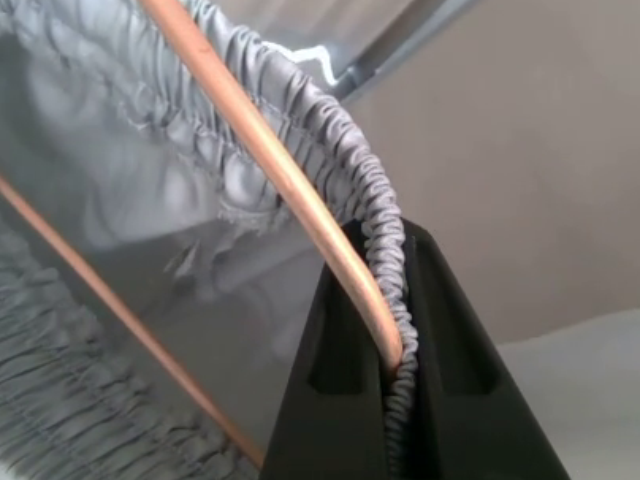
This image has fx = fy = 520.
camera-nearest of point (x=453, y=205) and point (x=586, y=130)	Point (x=586, y=130).
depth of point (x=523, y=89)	1144mm.
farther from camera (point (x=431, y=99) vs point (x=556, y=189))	Point (x=431, y=99).
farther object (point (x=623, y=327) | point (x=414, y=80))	Point (x=414, y=80).
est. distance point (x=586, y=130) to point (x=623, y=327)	455mm.
